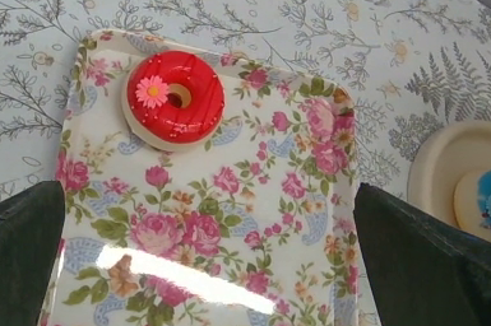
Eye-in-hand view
Input: With respect to the picture, does the red donut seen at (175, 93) head down or up to reach the floral tray seen at (200, 315)?
Output: Down
Input: Does the hand show up to the left of the red donut in the frame?
Output: No
